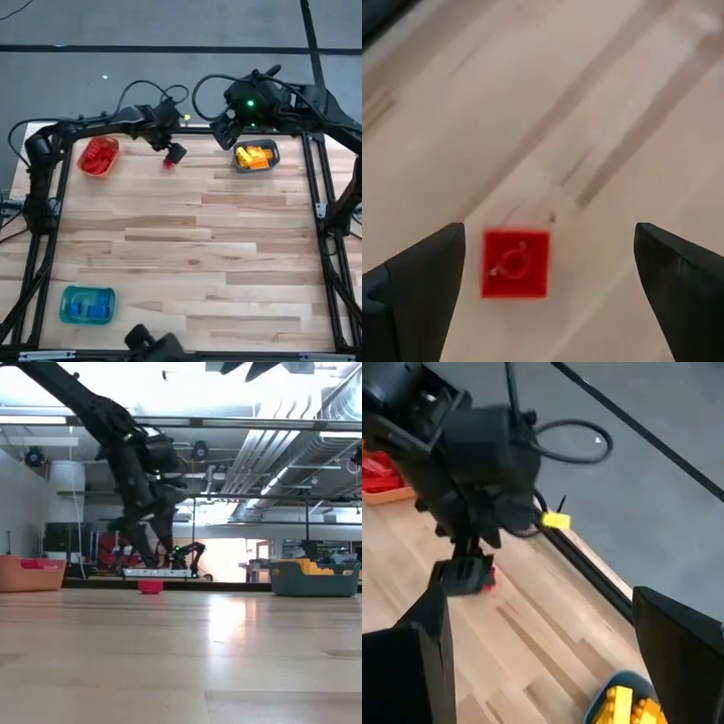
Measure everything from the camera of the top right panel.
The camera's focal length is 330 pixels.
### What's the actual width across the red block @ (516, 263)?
about 3.5 cm

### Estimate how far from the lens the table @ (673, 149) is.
about 19.2 cm

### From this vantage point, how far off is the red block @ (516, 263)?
about 17.5 cm

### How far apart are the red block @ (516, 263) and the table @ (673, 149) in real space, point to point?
about 11.2 cm

